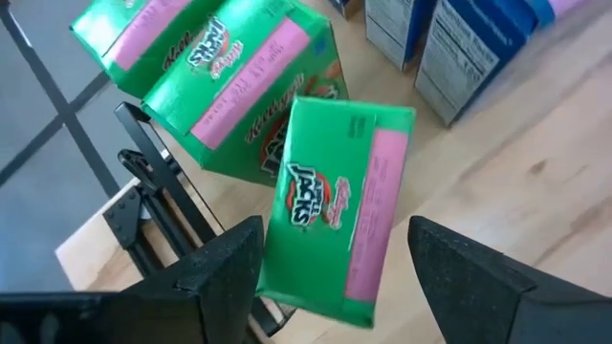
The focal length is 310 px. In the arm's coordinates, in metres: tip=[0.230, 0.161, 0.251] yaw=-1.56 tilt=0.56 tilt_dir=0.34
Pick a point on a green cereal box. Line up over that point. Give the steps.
Green cereal box: at (340, 173)
Going straight down, the gripper lands at: (337, 228)
Error right in the image ≈ 0.003 m
Error up in the image ≈ 0.018 m
Image right, in the arm's axes = (cos(yaw), sin(yaw)) = (cos(-1.56), sin(-1.56)) = (0.011, -1.000)
Image up, in the arm's axes = (-sin(yaw), cos(yaw)) = (1.000, 0.011)
Move = error right × image right + error up × image up = 0.003 × (0.011, -1.000) + 0.018 × (1.000, 0.011) = (0.018, -0.003) m
Goal = tip + move = (0.230, 0.161) + (0.018, -0.003) = (0.248, 0.158) m
Distance to move = √(0.018² + (-0.003)²) = 0.018 m
Lined up already (within 0.02 m)? 0.018 < 0.02, so yes
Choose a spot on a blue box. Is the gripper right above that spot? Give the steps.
Blue box: at (481, 29)
Going straight down, the gripper lands at: (337, 228)
Error right in the image ≈ 0.055 m
Error up in the image ≈ 0.072 m
Image right, in the arm's axes = (cos(yaw), sin(yaw)) = (cos(-1.56), sin(-1.56)) = (0.011, -1.000)
Image up, in the arm's axes = (-sin(yaw), cos(yaw)) = (1.000, 0.011)
Move = error right × image right + error up × image up = 0.055 × (0.011, -1.000) + 0.072 × (1.000, 0.011) = (0.073, -0.054) m
Goal = tip + move = (0.230, 0.161) + (0.073, -0.054) = (0.303, 0.107) m
Distance to move = √(0.073² + (-0.054)²) = 0.091 m
Lined up (within 0.02 m)? 0.091 ≥ 0.02, so no
